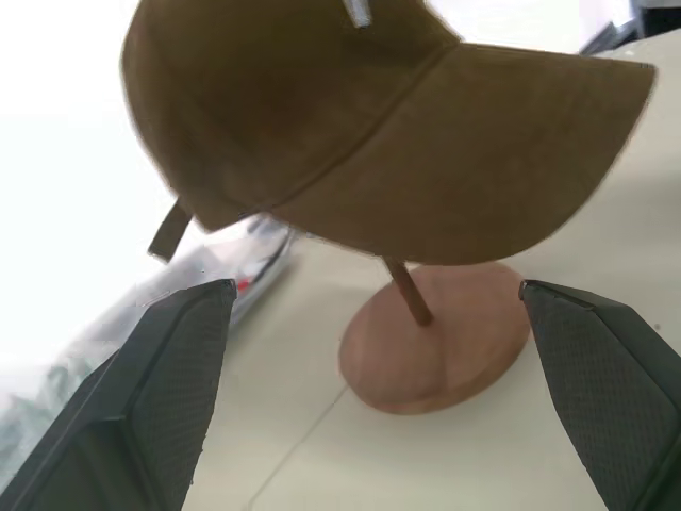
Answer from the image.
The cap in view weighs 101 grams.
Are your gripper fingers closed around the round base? No, they're apart and not gripping it.
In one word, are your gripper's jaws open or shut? Open
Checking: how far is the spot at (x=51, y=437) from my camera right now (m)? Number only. 0.057
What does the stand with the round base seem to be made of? Wood, by the look of it
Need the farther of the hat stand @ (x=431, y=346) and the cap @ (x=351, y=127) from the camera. hat stand
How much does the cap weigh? 101 grams
